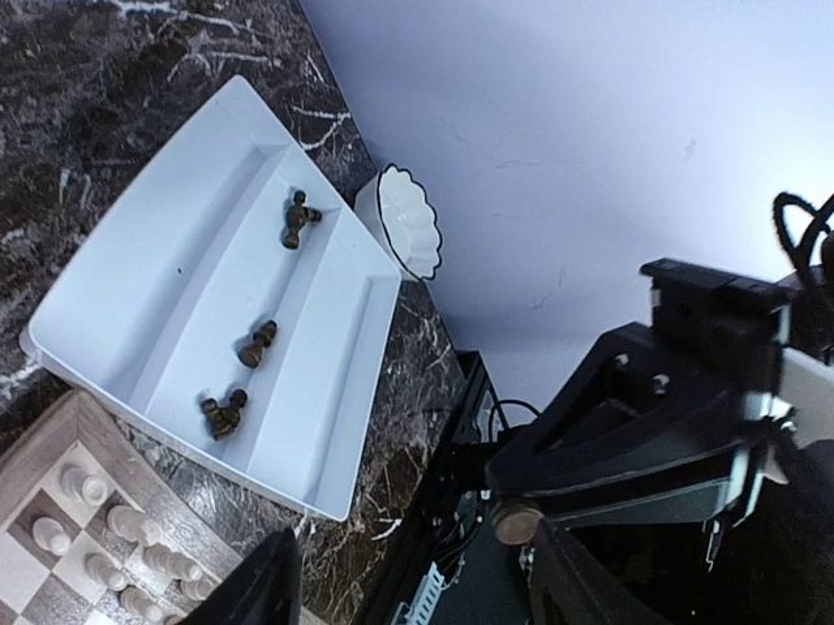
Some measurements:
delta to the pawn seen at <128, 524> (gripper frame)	14.2 centimetres left / 8.1 centimetres down / 5.6 centimetres forward.
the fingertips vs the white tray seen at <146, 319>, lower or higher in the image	Lower.
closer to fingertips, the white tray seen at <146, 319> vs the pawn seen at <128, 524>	The pawn.
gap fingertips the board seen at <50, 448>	19.1 centimetres.
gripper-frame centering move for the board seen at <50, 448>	17.7 centimetres left / 4.0 centimetres down.
